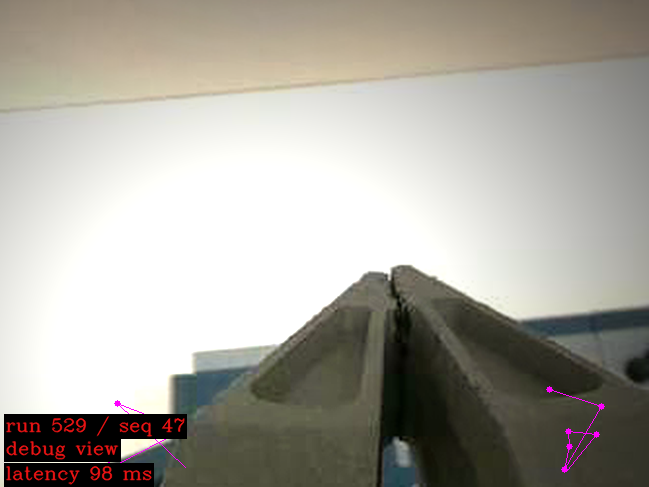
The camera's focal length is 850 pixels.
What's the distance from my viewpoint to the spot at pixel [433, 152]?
about 56.5 cm
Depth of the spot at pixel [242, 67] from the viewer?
about 56.7 cm
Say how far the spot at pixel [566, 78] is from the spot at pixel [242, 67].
about 22.7 cm
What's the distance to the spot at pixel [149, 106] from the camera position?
about 58.8 cm
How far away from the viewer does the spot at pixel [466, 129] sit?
about 57.2 cm
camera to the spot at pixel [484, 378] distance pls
about 9.4 cm
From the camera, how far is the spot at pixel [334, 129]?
about 57.5 cm
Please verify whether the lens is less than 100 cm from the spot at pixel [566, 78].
yes
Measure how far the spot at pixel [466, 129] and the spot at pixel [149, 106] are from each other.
about 22.1 cm
